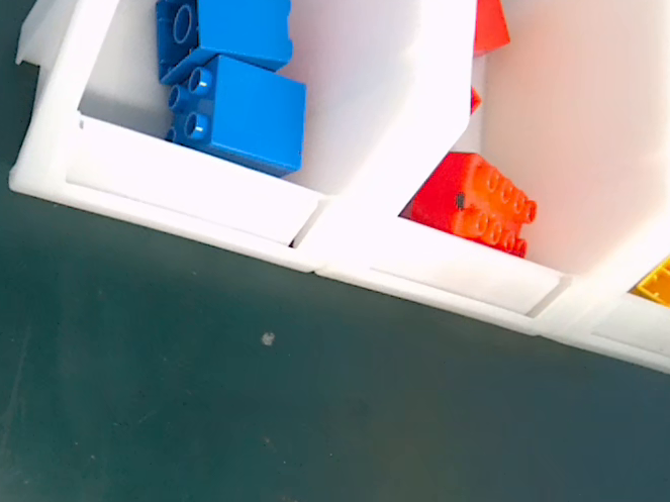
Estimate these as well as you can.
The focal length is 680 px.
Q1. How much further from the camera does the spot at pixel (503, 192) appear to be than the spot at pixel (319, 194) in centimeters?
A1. 7

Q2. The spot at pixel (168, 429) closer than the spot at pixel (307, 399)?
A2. Yes

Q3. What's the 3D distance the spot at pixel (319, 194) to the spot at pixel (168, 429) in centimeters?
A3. 10

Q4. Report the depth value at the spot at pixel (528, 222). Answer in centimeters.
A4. 34

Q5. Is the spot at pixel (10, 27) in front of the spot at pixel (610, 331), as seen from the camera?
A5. Yes

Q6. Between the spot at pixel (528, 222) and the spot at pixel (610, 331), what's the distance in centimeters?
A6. 6

